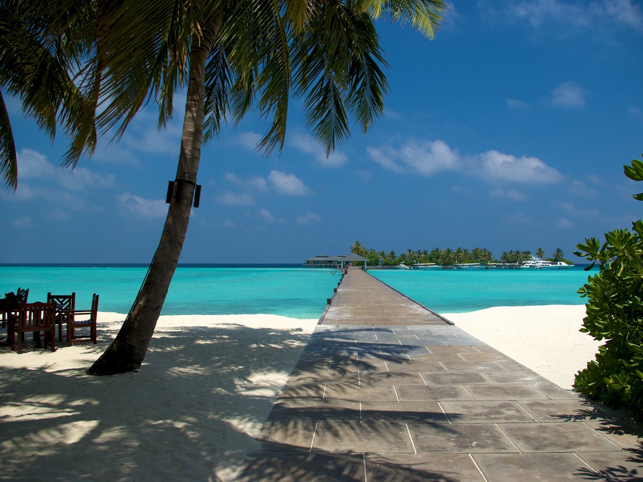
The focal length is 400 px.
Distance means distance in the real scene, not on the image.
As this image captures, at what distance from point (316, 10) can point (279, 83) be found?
224 cm

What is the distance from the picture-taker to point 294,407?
395 centimetres

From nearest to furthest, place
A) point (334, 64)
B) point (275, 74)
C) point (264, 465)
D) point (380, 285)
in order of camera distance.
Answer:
point (264, 465)
point (275, 74)
point (334, 64)
point (380, 285)

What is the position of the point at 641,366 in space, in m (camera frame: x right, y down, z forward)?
(2.54, 1.00, 3.11)

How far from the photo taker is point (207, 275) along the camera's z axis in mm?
65946

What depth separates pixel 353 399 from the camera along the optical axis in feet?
13.6

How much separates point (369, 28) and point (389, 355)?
5.22 meters

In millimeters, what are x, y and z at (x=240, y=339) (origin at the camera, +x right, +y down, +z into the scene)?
(-1534, 1859, 7700)

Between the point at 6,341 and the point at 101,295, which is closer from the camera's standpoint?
the point at 6,341

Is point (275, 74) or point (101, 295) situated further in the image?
point (101, 295)

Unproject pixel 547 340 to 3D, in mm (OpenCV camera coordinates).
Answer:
(4356, 1922, 7630)

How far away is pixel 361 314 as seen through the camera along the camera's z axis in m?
11.2

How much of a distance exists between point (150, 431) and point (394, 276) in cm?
5431

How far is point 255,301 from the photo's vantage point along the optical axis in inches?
867

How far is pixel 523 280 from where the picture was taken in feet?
164

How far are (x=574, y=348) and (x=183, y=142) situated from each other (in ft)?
23.3

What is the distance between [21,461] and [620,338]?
4.68 meters

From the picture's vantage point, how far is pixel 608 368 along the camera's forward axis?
145 inches

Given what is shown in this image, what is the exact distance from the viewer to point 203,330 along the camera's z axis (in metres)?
8.75

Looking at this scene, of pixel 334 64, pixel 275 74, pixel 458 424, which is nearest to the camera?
pixel 458 424

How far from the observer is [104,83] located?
9.99ft

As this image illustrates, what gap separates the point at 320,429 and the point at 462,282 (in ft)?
139

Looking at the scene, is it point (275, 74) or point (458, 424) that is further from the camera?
point (275, 74)
